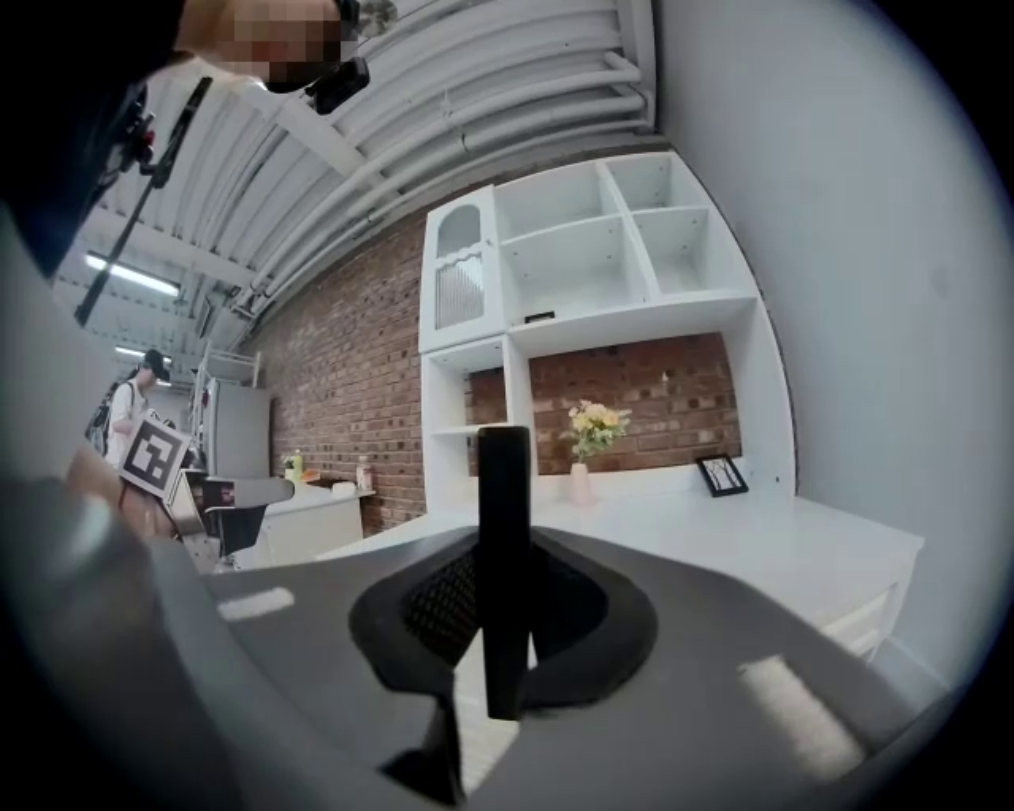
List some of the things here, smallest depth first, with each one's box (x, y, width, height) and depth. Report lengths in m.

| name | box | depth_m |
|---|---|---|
| yellow flower bouquet | [561, 401, 70, 62] | 0.618 |
| pink vase | [570, 463, 24, 44] | 0.635 |

